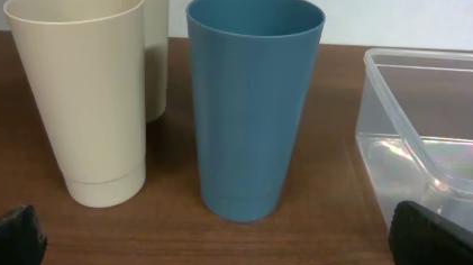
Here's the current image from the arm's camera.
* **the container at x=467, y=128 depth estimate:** 384 millimetres
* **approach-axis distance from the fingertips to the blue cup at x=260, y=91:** 129 millimetres
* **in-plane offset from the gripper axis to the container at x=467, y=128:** 263 millimetres right; 130 millimetres down
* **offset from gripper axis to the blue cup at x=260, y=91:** 25 millimetres right; 24 millimetres down
